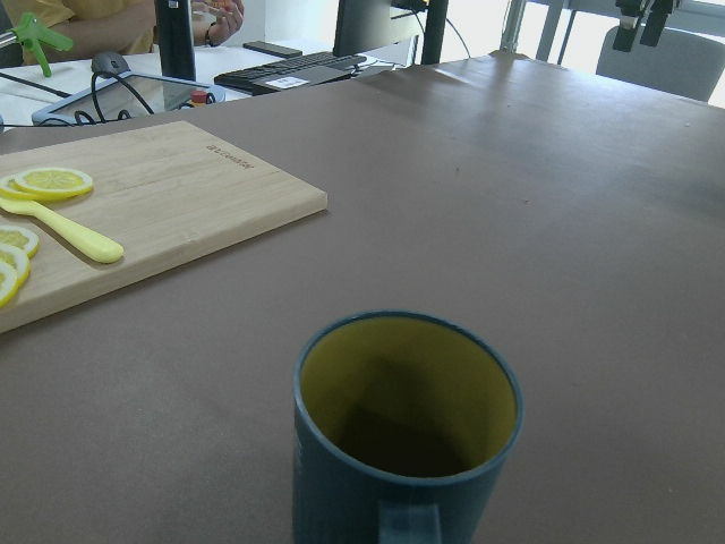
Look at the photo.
### Please report the distance between the lens and point column 581, row 149. Use centimeters.
73.9

### Please report the distance between the lens and point column 571, row 77. Use centimeters.
114.6

### Please report the distance between the lens and point column 418, row 32. Use centimeters.
120.1

### Please report the distance between the lens and point column 60, row 285. Use centimeters.
33.7

